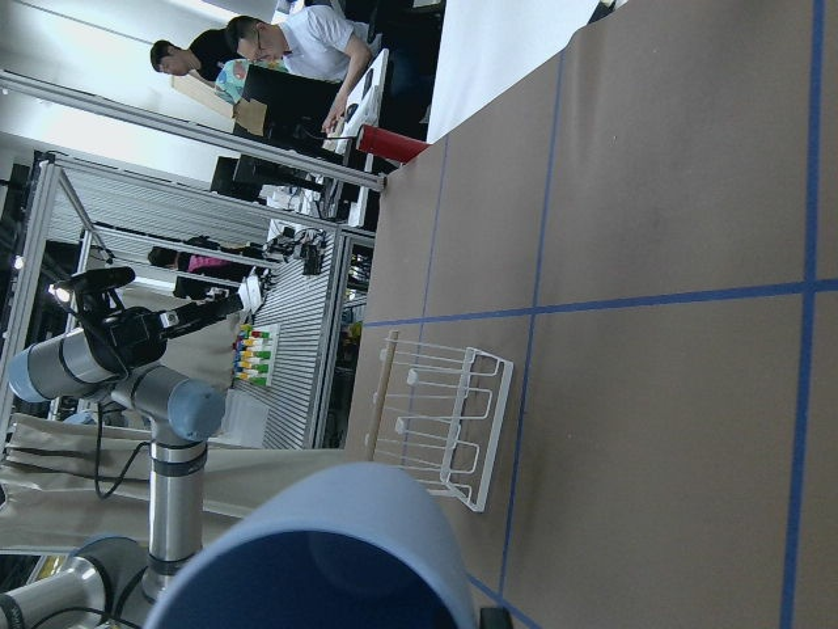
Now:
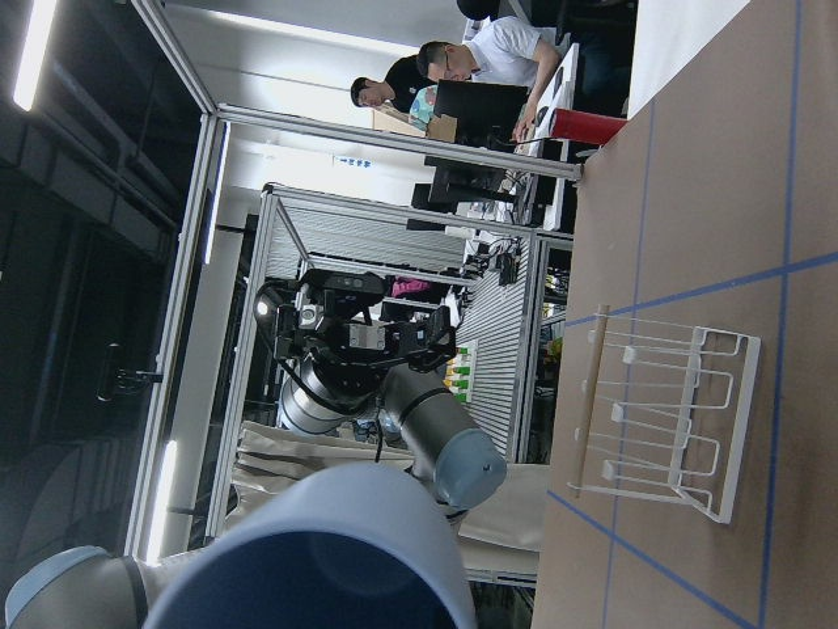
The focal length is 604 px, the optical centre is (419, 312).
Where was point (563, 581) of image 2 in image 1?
hidden
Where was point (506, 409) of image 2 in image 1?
[305, 393]
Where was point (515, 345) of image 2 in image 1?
[316, 335]
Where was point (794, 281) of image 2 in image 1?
[538, 321]
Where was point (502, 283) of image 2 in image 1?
[306, 273]
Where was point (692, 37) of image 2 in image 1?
[482, 82]
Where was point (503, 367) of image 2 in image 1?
[304, 355]
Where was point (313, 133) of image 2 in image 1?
[109, 114]
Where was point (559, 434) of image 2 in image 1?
[353, 426]
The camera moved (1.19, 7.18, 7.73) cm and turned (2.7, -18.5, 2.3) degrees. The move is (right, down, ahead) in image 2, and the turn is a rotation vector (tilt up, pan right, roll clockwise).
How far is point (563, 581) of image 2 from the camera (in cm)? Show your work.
Match in image 1: hidden, so can't triangulate
Depth ≈ 121.4 cm
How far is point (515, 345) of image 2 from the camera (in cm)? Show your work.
Match in image 1: (316, 335)
Lens distortion: small
Without the rotation = (316, 335) rotated by (-2.7, 18.5, -2.3) degrees = (514, 364)
Parallax in y = 364 − 345 = 19 px
Pixels from centre = 364 − 312 = 52 px
Depth = (focal length × move down − pixels from centre × move ahead) ÷ parallax = (604 × 7.18 − 52 × 7.73) ÷ 19 = (4336.72 − 401.96) ÷ 19 = 3934.76 ÷ 19 = 207.1 cm
